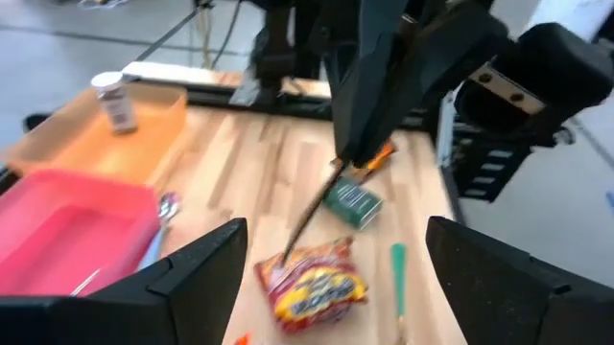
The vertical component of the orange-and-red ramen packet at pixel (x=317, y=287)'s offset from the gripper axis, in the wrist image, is 8 in down.
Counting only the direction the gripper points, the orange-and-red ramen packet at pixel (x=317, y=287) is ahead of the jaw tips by 8 in.
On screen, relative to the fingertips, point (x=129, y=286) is lower.
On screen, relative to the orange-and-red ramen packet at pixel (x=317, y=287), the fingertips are higher.
